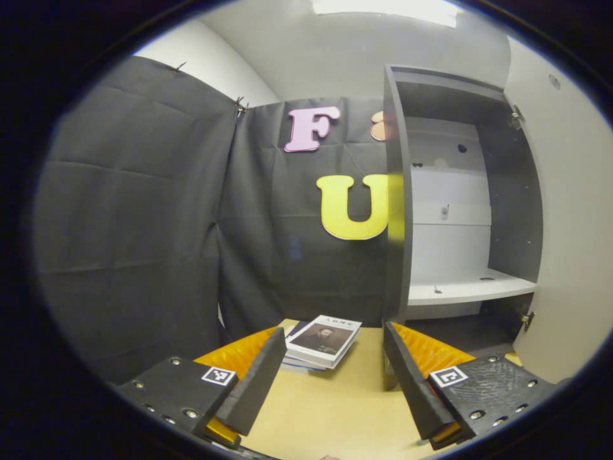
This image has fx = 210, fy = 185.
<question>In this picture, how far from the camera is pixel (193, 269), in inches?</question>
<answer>34.0 inches</answer>
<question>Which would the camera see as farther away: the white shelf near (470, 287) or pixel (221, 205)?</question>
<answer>pixel (221, 205)</answer>
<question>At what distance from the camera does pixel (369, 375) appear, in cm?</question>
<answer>46.8 centimetres</answer>
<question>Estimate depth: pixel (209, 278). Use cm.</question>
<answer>94.5 centimetres</answer>
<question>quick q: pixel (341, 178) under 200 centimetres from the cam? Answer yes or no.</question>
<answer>yes</answer>
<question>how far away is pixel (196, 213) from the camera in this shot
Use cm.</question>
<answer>90.2 centimetres</answer>
